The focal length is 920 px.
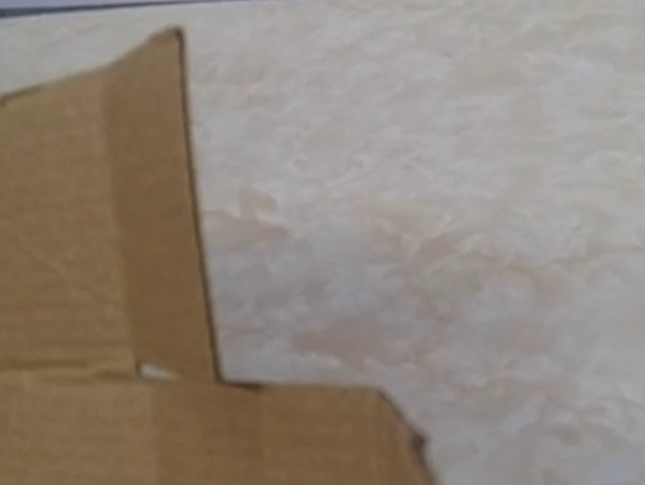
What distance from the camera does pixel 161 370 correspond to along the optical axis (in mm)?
163

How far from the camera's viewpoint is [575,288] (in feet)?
1.06

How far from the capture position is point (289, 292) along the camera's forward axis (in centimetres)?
36.2

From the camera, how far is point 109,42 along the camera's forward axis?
0.61 m

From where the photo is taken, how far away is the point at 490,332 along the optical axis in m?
0.32

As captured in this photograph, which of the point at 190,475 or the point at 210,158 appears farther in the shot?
the point at 210,158

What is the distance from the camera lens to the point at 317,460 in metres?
0.14

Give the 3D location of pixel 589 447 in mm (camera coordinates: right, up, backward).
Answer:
(81, -62, -268)

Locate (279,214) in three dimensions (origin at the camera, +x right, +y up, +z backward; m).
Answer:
(-0.019, 0.012, -0.403)

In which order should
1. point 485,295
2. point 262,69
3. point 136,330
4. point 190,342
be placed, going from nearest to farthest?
1. point 190,342
2. point 136,330
3. point 485,295
4. point 262,69

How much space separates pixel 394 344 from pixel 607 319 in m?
0.07

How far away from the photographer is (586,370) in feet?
0.96

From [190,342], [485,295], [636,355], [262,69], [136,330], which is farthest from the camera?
[262,69]

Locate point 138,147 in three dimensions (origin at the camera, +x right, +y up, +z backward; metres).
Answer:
(-0.031, 0.016, -0.155)

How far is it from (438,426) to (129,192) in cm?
16.2

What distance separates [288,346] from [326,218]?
0.245ft

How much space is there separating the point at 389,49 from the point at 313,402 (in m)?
0.39

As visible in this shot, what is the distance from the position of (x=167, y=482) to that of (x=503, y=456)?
13.8 centimetres

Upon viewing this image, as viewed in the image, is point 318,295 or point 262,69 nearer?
point 318,295

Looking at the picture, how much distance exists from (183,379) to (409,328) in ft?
0.59

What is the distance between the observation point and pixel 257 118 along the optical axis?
474 mm

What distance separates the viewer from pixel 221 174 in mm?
442
